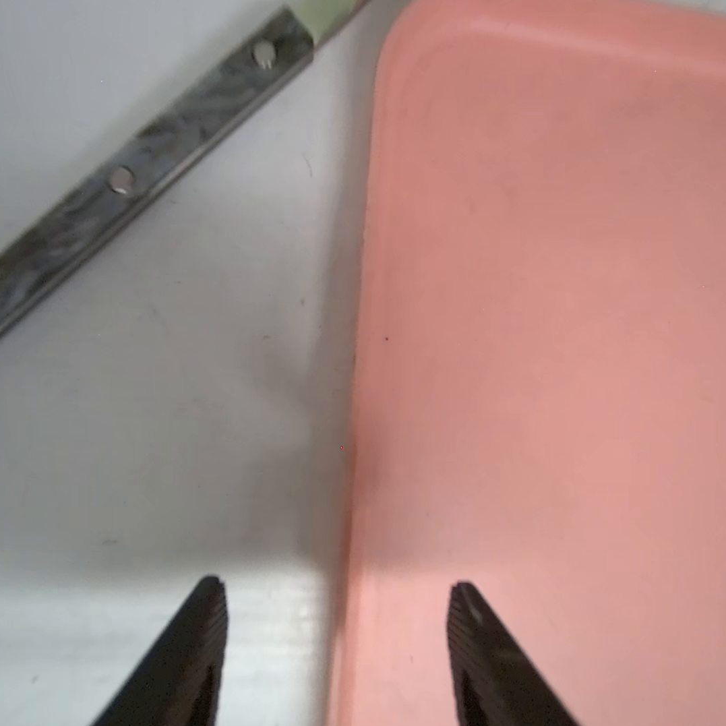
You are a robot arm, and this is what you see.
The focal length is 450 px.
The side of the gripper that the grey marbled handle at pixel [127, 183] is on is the left.
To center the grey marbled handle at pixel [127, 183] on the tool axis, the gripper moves 2.1 inches to the left and 2.8 inches up.
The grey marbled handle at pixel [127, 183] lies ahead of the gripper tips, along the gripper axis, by 2.1 inches.
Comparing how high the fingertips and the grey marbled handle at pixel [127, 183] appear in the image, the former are lower.
